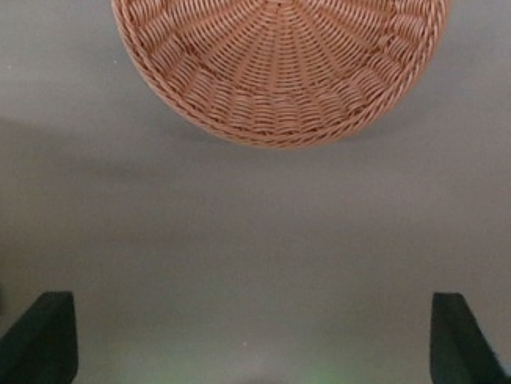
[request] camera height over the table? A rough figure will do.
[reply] 59 cm
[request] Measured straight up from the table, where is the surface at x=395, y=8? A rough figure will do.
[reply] 2 cm
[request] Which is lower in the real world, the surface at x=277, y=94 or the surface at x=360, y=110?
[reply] the surface at x=277, y=94
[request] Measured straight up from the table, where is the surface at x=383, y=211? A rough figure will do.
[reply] 0 cm
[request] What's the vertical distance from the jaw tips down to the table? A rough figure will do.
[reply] 45 cm
